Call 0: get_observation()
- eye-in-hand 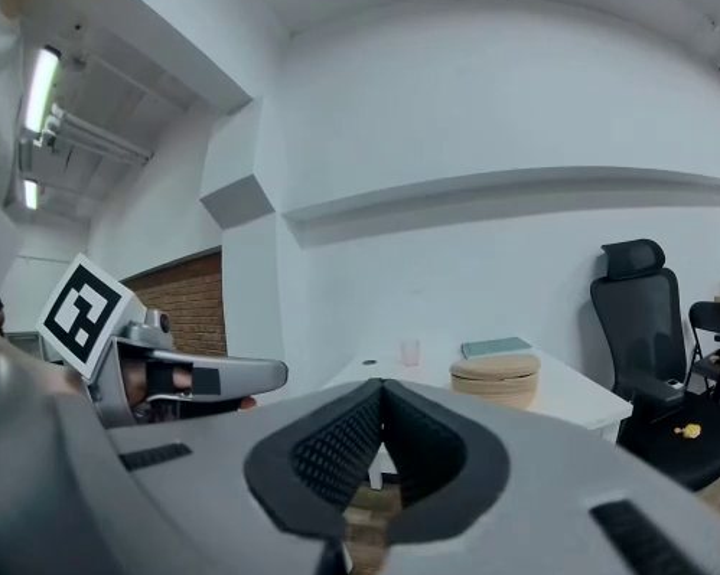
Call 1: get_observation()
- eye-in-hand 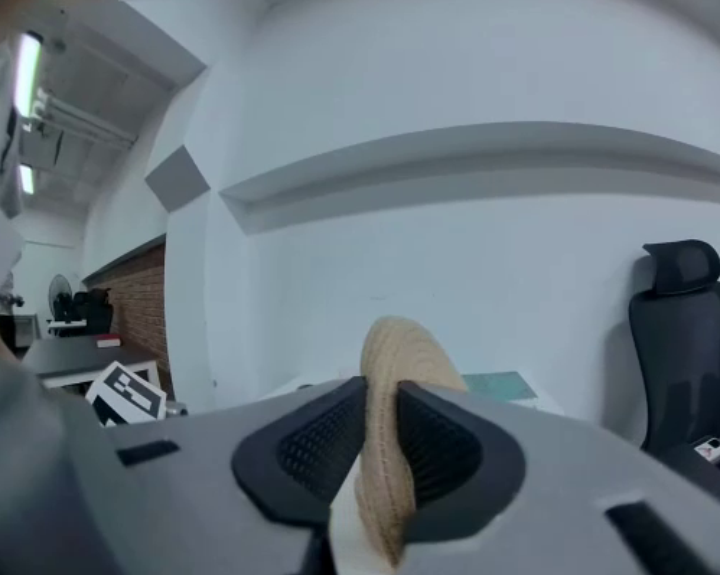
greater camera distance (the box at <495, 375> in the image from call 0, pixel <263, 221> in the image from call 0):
pixel <263, 221> in the image from call 0
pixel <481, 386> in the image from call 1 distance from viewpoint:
50.7 centimetres
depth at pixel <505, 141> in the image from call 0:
67.3 centimetres
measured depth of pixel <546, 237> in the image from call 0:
76.4 centimetres
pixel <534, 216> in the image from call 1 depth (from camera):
52.1 centimetres
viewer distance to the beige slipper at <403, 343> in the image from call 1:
12.6 centimetres
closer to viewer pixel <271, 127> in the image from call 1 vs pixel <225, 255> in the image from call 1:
pixel <271, 127> in the image from call 1
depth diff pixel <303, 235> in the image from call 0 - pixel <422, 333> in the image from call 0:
19.8 centimetres
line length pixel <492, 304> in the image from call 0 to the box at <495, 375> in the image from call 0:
55.1 centimetres
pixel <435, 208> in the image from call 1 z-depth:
63.0 centimetres
